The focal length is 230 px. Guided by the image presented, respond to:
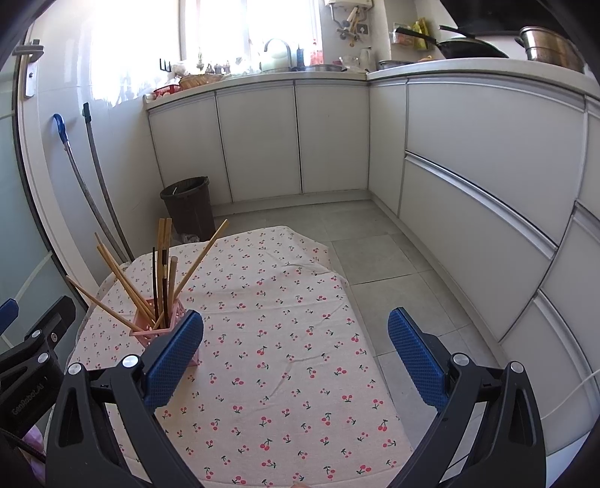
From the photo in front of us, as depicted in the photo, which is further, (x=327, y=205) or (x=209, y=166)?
(x=327, y=205)

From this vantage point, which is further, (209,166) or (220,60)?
(220,60)

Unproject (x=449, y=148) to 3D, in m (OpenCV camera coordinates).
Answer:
(0.489, -0.315, 0.566)

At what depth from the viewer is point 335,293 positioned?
43.5 centimetres

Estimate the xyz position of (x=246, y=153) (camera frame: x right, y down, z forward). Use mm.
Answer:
(-263, -499, 1136)

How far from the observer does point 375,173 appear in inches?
46.61

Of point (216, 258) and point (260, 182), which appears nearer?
point (216, 258)

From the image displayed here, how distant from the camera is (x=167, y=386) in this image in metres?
0.064

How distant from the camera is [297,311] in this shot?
0.406 meters

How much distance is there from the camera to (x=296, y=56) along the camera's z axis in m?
1.183

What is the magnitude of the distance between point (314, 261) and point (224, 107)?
96.4 centimetres

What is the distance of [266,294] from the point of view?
438 mm

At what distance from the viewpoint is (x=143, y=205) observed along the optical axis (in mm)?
943

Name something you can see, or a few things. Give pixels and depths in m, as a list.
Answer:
- holder (149, 332): 0.251 m
- tiled floor (375, 255): 0.940 m

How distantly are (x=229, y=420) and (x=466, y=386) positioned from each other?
30.9 centimetres

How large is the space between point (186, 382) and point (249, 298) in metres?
0.201

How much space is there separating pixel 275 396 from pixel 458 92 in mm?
845

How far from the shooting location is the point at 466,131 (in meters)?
0.464
